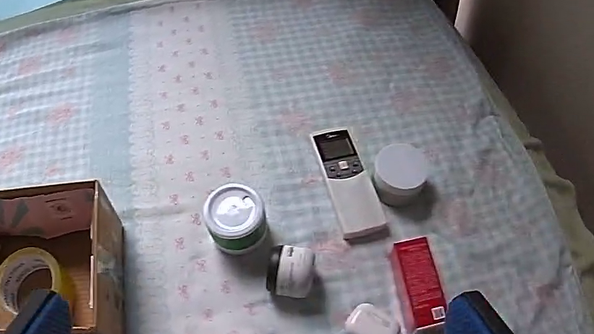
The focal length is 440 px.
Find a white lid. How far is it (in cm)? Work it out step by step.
Location: (232, 212)
Opposite edges: (204, 211), (263, 211)
Size in the image = 263 - 204 = 59 px
Actual size ≈ 6.7 cm
Depth = focal length * actual size / size in the image = 440 * 6.7 / 59 = 50.0 cm
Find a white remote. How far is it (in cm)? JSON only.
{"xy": [349, 186], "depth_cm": 53.7}
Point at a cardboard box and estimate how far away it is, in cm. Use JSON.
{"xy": [71, 222], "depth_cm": 50.5}
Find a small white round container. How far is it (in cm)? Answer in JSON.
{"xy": [401, 166], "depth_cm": 52.2}
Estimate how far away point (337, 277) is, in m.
0.489
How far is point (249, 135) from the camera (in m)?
0.604
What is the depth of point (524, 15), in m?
0.728
